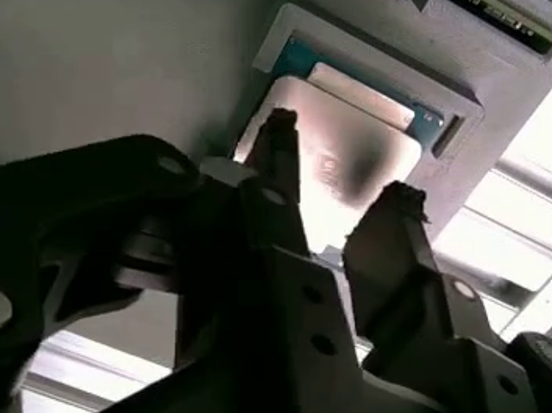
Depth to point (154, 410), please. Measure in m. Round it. 0.07
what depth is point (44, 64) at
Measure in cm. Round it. 17
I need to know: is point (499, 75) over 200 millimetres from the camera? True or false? false
